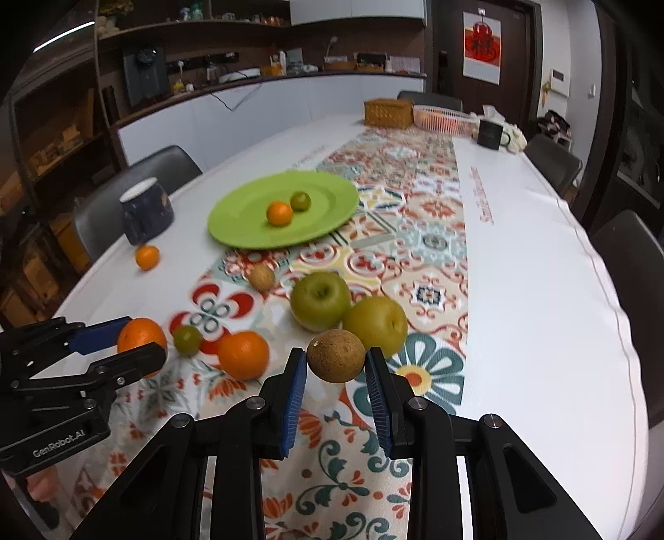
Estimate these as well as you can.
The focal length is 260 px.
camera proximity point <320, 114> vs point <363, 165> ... Point <363, 165>.
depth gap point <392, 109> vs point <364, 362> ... 0.594 metres.
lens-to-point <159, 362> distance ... 0.126 metres.
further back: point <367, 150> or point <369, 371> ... Point <367, 150>.
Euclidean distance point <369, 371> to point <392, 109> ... 0.902 metres.
